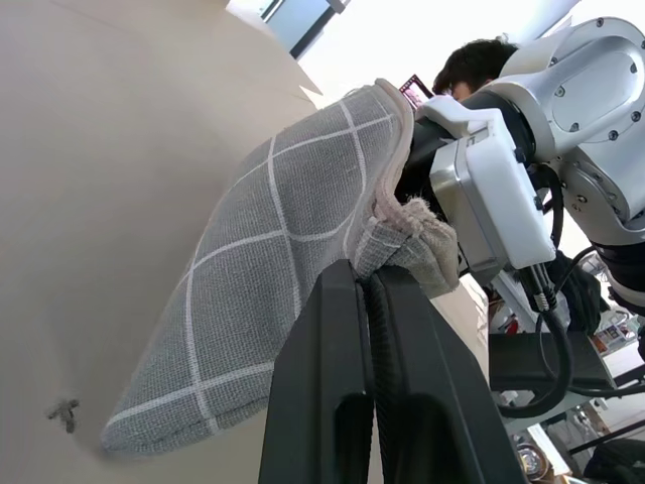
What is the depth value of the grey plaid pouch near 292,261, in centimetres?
12.7
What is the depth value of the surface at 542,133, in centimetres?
18.3
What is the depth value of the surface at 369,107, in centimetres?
14.8
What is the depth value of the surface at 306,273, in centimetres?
12.4
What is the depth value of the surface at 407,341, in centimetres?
6.6
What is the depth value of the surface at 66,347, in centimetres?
11.3
